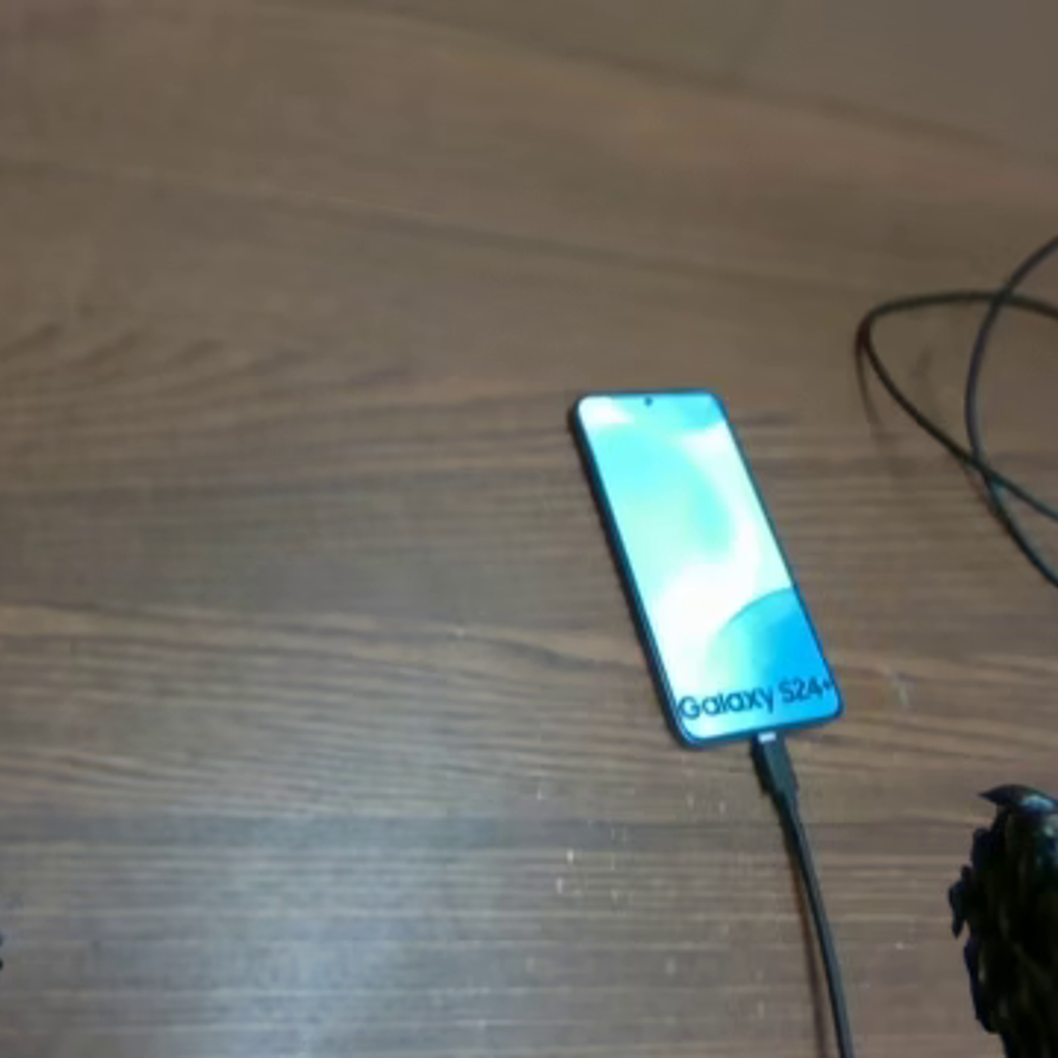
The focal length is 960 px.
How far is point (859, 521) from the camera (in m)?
0.44
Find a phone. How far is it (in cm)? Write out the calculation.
Pixel: (724, 621)
Edge pixels: (646, 394), (762, 730)
Span in the image = √((762 − 646)² + (730 − 394)²) = 355 px
Physical span ≈ 15.5 cm
Distance from the camera = focal length × physical span ÷ span in the image = 960 × 15.5 ÷ 355 = 41.9 cm
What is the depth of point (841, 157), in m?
0.58
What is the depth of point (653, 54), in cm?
58.3
